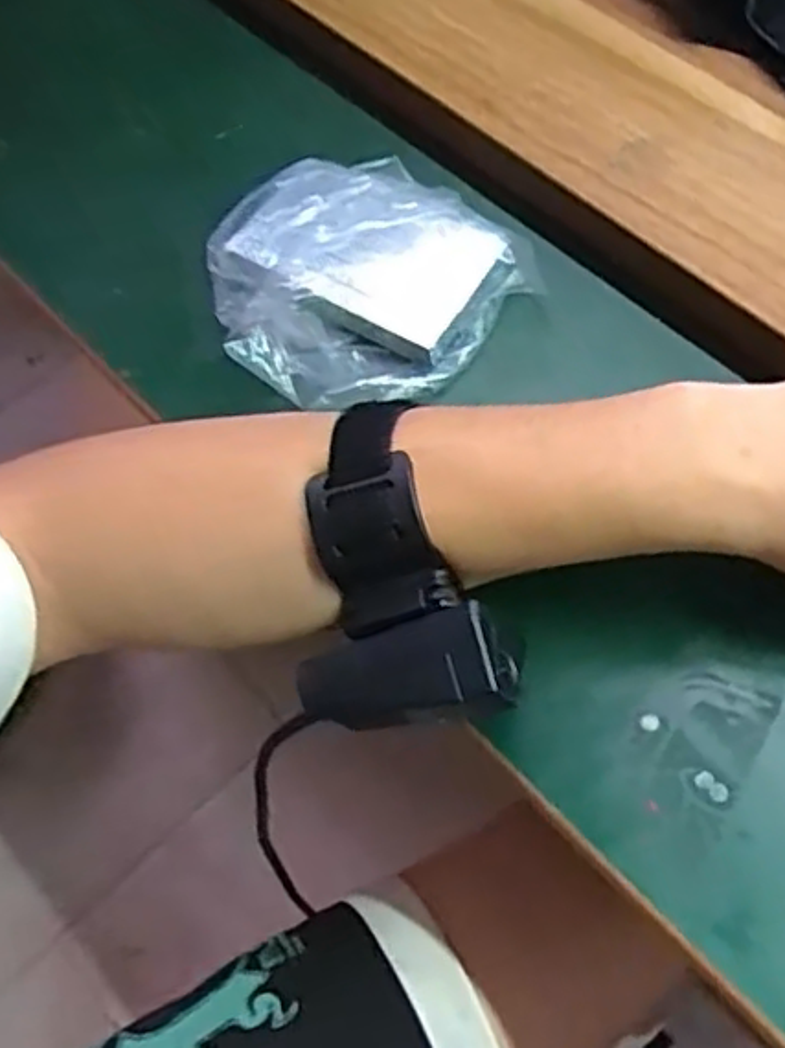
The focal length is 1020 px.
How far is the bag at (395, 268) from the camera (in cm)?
40.9
